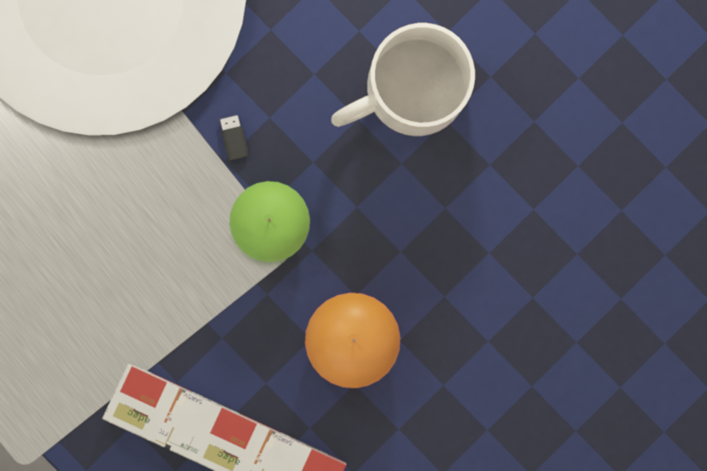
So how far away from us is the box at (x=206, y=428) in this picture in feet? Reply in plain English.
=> 6.2 feet or so.
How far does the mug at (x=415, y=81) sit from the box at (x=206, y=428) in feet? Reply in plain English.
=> Roughly 1.1 feet.
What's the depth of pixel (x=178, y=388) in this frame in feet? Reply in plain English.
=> Estimated at 6.2 feet.
